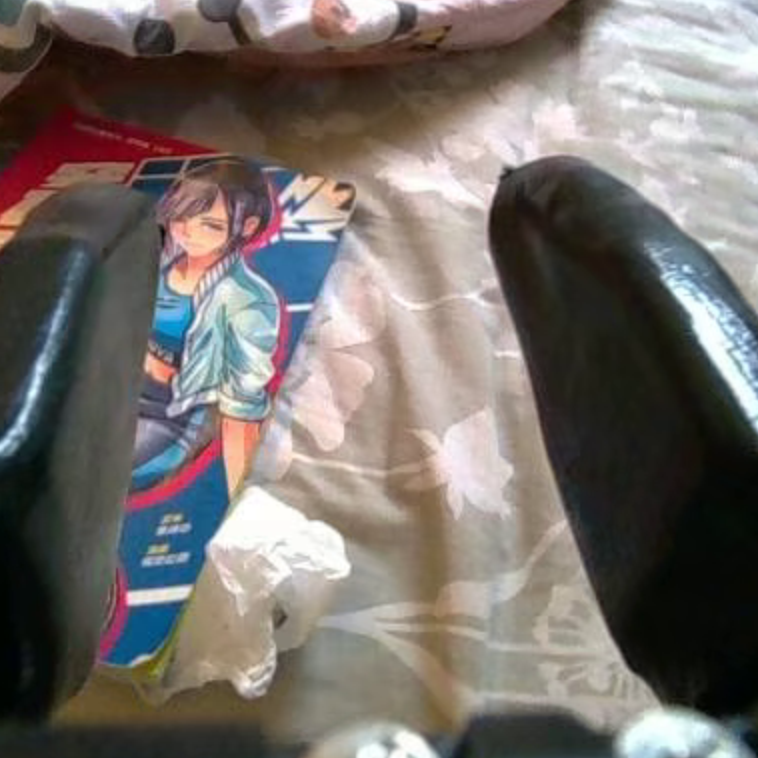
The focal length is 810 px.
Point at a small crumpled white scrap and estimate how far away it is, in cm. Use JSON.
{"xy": [255, 587], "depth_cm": 21.8}
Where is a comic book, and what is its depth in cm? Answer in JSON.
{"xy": [209, 357], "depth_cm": 29.1}
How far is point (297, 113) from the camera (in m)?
0.38
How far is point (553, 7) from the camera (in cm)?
42.0
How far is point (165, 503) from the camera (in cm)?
25.8
